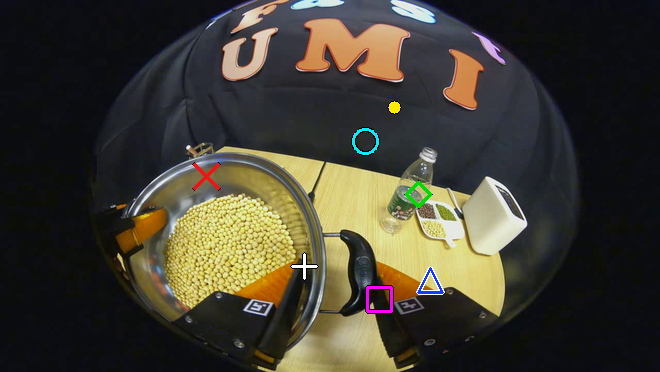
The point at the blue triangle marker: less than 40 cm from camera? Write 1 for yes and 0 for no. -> 1
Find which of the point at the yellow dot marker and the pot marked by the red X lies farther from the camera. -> the point at the yellow dot marker
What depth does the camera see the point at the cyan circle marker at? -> 54.1 cm
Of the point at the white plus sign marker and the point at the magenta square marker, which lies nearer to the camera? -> the point at the magenta square marker
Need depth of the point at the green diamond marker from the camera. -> 26.6 cm
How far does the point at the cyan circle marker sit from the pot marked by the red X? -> 49.4 cm
